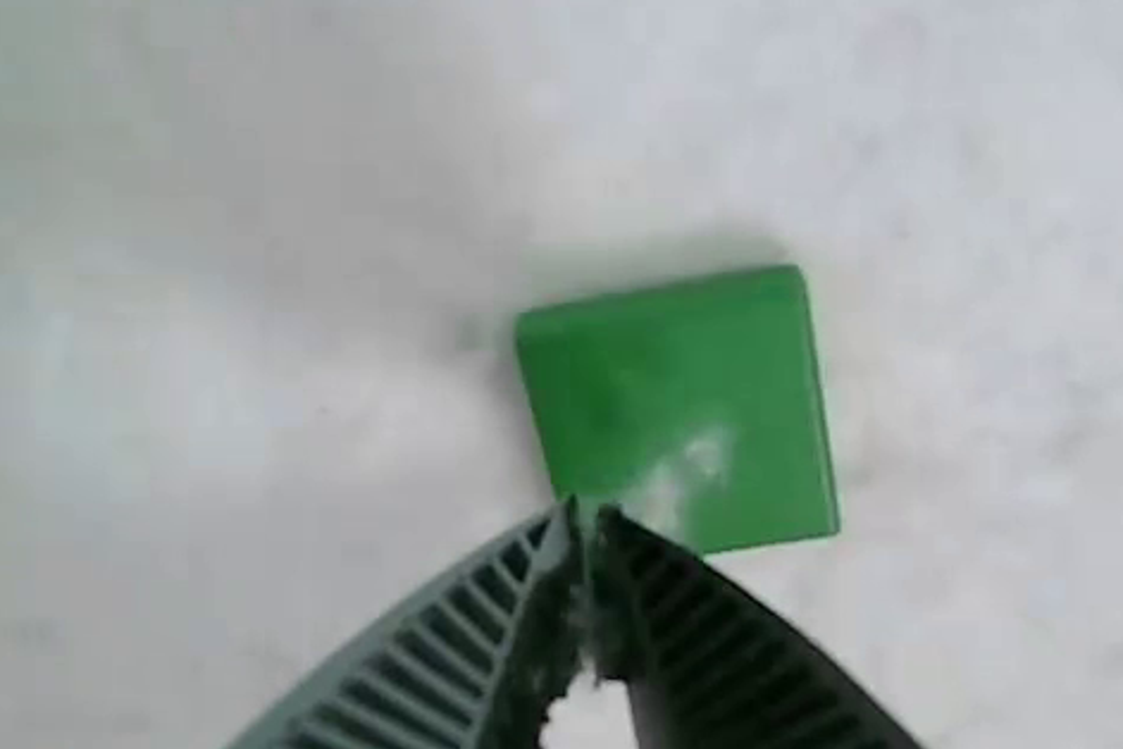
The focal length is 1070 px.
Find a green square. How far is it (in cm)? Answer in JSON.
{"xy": [675, 397], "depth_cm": 13.5}
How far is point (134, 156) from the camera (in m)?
0.13
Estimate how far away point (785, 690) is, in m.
0.10
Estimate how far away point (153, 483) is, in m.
0.15
